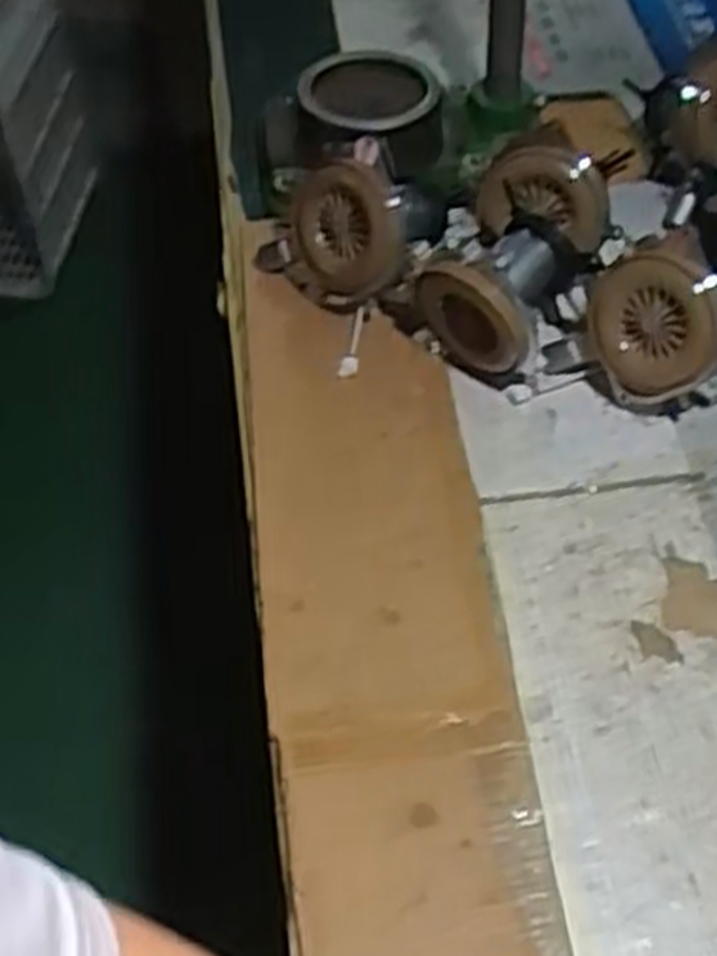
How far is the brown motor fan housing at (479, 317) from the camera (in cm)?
85.4
